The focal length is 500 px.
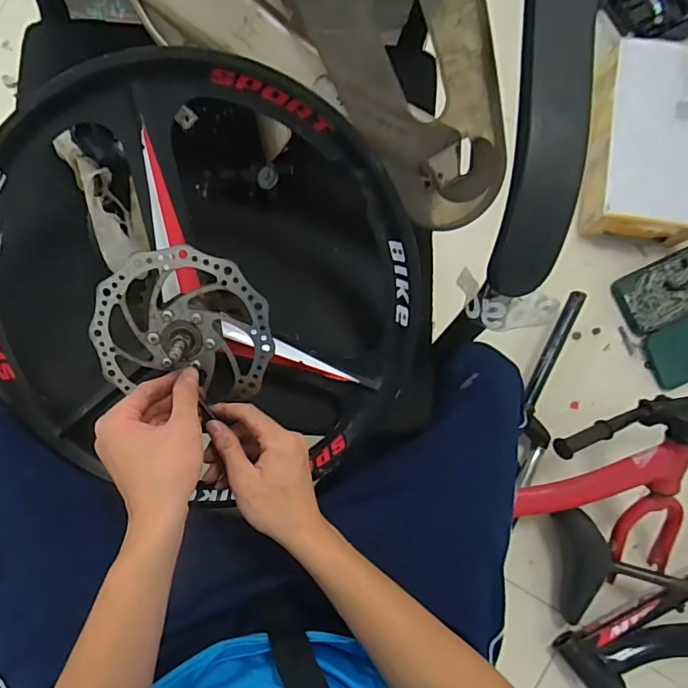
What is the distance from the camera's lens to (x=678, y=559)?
1.203 metres

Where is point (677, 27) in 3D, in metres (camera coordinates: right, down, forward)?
(0.646, -0.613, 1.255)

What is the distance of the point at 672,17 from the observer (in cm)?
126.8

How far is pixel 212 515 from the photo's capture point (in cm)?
43.9

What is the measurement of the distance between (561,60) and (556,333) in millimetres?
695

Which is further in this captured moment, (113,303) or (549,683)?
(549,683)

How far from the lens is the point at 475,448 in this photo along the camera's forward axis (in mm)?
560

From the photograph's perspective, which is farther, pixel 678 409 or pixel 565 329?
pixel 565 329

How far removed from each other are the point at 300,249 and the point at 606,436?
1.920ft

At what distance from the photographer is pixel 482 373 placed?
58.6 centimetres

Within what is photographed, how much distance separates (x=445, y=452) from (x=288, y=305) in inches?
9.07

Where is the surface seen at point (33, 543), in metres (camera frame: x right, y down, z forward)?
(-0.287, 0.184, 0.401)

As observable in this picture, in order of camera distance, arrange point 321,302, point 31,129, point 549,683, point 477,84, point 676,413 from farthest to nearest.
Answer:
point 549,683, point 676,413, point 321,302, point 477,84, point 31,129

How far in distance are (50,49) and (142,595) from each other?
0.608 meters

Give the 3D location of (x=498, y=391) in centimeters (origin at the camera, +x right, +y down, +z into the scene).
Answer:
(16.6, 6.0, 59.6)

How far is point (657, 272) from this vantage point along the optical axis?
1153mm

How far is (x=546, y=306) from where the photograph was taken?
0.452 metres

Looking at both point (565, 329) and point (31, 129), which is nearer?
point (31, 129)

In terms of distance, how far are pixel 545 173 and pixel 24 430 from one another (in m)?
0.496

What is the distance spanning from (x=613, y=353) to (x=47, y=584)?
108.7cm

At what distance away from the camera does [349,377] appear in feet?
1.644

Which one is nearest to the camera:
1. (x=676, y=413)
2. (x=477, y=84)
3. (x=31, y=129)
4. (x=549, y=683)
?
(x=31, y=129)

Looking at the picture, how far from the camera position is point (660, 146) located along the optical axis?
1.171 metres
